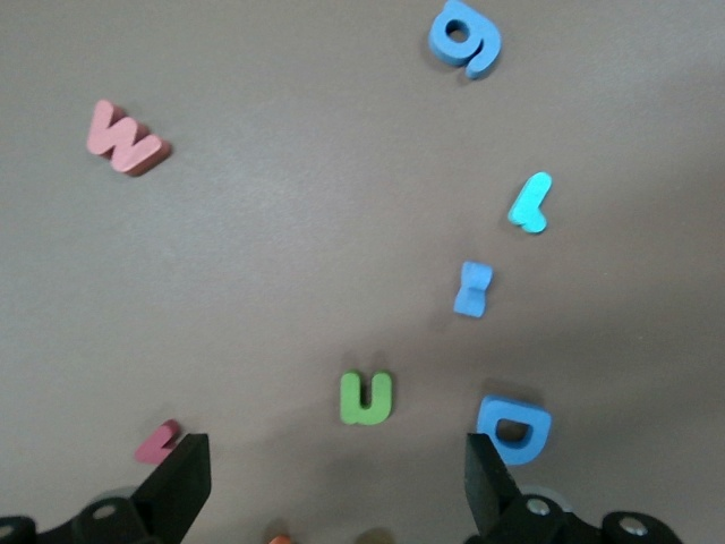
The spot at pixel (x=578, y=405) lies at roughly 210 mm from the camera.
The spot at pixel (x=681, y=365) has a depth from the camera of 208 mm.
Measured from the camera, the spot at pixel (x=701, y=47) is 204 mm away.
